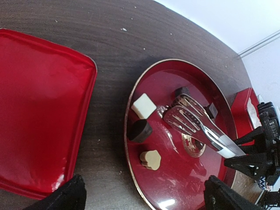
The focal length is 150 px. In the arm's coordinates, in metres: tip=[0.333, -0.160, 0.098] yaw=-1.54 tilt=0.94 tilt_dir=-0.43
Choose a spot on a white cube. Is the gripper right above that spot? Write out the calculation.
White cube: at (143, 105)
Where the gripper would land: (107, 176)
Error right in the picture ≈ 0.038 m
Error up in the picture ≈ 0.094 m
Picture right, in the arm's axes = (cos(yaw), sin(yaw)) = (cos(-1.54), sin(-1.54)) = (0.031, -1.000)
Picture up, in the arm's axes = (-sin(yaw), cos(yaw)) = (1.000, 0.031)
Move = error right * picture right + error up * picture up = 0.038 * (0.031, -1.000) + 0.094 * (1.000, 0.031) = (0.095, -0.035) m
Goal = tip + move = (0.333, -0.160) + (0.095, -0.035) = (0.428, -0.195) m
Distance to move = sqrt(0.095^2 + (-0.035)^2) = 0.101 m
Lined up (within 0.02 m)? 0.101 >= 0.02, so no
